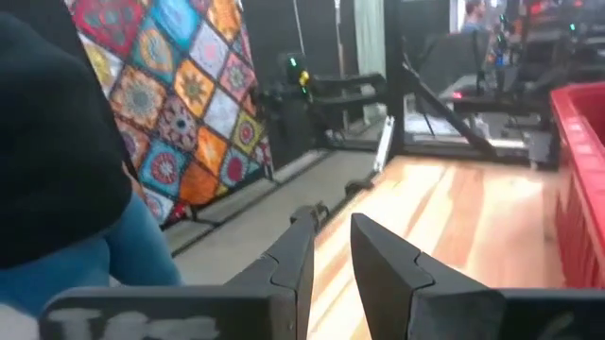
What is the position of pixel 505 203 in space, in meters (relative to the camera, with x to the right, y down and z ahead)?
(0.368, 0.057, 0.552)

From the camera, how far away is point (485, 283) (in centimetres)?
38.7

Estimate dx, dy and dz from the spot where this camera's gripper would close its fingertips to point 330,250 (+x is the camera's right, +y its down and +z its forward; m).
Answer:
(0.034, 0.108, 0.384)

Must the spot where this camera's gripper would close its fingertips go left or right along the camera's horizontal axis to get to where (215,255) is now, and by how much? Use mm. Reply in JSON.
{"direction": "left", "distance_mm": 602}

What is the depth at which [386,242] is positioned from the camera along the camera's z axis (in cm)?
8.0

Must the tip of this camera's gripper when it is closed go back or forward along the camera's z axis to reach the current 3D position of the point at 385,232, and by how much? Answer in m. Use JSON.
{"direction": "back", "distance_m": 0.022}

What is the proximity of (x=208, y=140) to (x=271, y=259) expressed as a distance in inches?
95.77

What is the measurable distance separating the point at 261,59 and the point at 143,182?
1.613 metres

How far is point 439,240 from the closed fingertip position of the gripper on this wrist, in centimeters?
43.4

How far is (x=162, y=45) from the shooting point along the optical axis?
6.540 ft

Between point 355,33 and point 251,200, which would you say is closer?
point 251,200

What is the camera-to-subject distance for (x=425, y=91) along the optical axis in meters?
0.776

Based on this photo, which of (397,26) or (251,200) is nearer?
(397,26)

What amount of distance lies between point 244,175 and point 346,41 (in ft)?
8.071

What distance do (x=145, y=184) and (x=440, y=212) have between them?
1967 mm

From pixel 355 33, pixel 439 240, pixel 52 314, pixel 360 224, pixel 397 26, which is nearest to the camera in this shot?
pixel 52 314

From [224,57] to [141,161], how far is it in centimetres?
104.2

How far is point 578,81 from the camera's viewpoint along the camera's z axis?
1.634 feet

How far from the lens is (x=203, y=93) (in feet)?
7.518

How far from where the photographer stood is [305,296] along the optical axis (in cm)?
7.2

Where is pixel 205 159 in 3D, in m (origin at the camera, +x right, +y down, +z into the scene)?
(-0.754, -0.100, 2.379)

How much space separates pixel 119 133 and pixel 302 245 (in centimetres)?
212.2

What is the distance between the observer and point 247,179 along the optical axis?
9.188 feet

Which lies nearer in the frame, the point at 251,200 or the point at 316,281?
the point at 316,281

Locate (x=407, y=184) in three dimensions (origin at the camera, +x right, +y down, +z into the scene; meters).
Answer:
(0.233, 0.028, 0.677)

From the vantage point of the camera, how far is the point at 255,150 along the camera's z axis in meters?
2.875

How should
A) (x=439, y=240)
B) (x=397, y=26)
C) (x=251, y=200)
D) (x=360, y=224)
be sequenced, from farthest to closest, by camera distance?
(x=251, y=200), (x=397, y=26), (x=439, y=240), (x=360, y=224)
